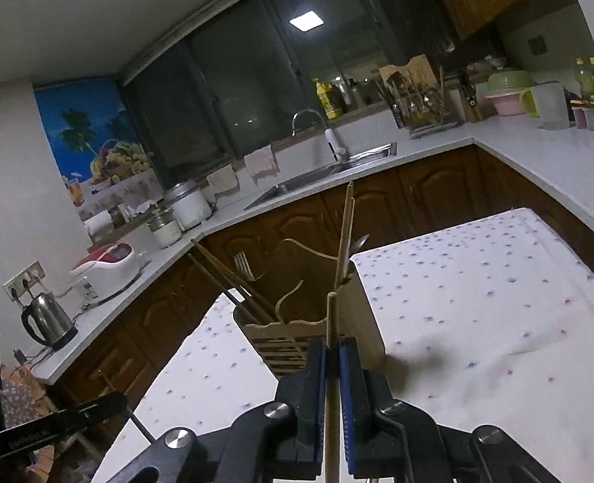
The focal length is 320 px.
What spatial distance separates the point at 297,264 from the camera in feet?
1.252

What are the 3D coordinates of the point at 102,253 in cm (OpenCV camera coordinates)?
(-87.4, 4.0, 123.9)

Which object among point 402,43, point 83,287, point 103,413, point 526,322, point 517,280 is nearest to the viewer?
point 103,413

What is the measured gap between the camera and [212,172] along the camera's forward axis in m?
2.151

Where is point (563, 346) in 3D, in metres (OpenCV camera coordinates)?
(0.284, 0.109, 0.242)

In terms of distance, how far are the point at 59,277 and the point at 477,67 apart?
253.7cm

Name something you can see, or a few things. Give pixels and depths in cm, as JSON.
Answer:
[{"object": "rice cooker", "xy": [111, 266], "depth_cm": 121.2}]

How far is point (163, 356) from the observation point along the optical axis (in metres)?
1.242

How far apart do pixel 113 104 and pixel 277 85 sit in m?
1.347

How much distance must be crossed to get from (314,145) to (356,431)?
1.921 metres

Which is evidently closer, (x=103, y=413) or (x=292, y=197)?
(x=103, y=413)

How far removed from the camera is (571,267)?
32.5 centimetres

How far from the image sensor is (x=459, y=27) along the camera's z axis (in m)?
1.322

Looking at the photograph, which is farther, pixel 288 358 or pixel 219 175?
pixel 219 175

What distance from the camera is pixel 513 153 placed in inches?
28.42

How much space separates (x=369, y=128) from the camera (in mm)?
1727

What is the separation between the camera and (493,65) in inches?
53.65

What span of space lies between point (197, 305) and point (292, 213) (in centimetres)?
65.4
